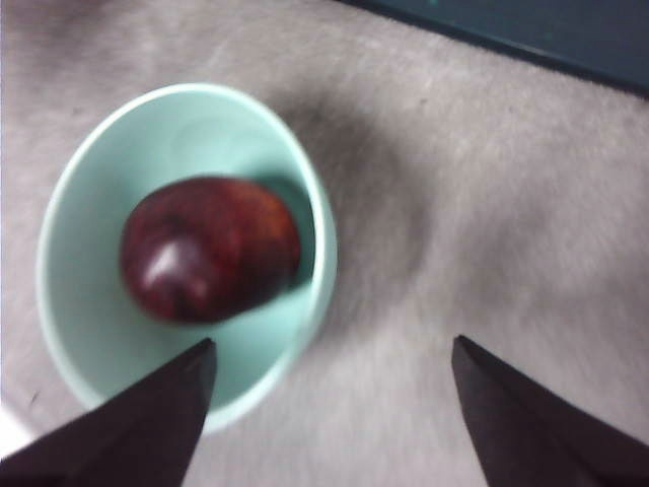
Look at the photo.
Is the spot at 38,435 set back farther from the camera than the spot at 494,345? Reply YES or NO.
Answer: YES.
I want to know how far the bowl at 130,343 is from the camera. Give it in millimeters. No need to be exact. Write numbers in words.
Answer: One hundred eighty-two millimetres.
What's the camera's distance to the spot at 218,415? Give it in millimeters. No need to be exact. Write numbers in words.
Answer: One hundred forty-three millimetres.
